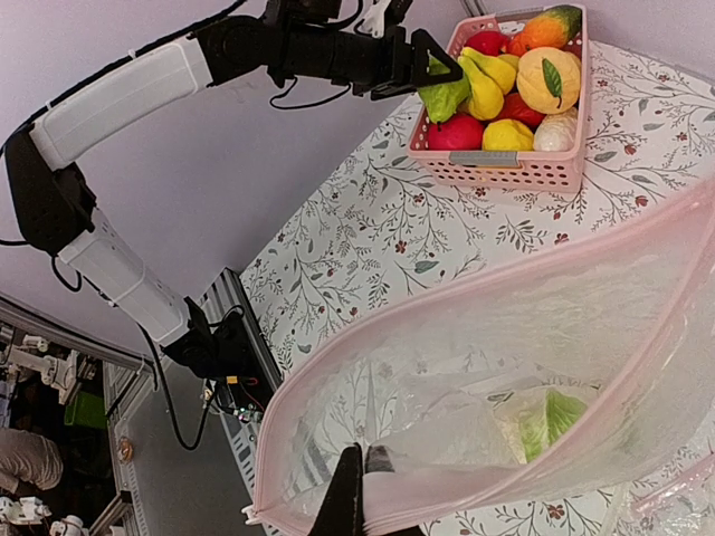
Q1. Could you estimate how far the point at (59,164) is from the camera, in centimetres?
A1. 27.1

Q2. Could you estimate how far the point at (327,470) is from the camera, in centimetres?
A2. 40.6

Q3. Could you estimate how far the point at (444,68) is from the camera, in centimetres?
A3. 38.1

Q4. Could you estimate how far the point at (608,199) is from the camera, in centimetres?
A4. 35.8

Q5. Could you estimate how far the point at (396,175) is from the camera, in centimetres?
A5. 56.1

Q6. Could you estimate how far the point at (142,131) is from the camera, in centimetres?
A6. 50.5

